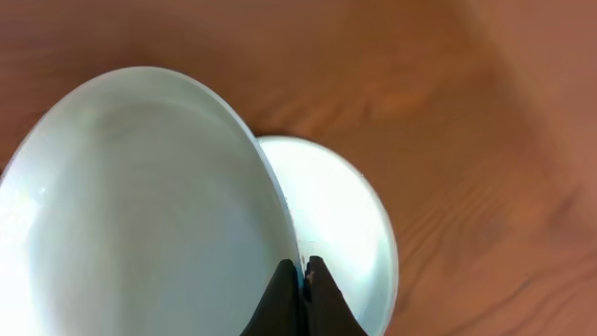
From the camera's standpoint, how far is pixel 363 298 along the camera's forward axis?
28.4cm

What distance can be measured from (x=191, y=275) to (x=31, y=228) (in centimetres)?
7.8

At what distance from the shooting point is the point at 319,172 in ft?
0.974

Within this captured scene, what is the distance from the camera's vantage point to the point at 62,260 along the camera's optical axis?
0.140 m

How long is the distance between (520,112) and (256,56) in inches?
15.42

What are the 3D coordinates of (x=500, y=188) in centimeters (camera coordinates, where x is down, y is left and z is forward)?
(2.5, -24.6, 41.2)

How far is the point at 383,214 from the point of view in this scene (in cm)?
30.6

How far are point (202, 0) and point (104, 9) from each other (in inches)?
3.63

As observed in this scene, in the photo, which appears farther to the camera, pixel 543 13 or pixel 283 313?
pixel 543 13

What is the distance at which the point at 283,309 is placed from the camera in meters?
0.066

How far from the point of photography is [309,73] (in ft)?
1.178

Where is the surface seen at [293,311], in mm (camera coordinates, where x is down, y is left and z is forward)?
(29, 1, 67)

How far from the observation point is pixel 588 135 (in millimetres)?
479

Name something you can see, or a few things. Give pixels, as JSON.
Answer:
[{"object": "pale mint plate", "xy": [129, 215]}]

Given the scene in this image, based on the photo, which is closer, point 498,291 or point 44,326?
point 44,326

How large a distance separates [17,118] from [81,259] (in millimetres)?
166

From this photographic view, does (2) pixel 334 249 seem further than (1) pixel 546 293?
No

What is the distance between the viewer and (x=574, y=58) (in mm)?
462
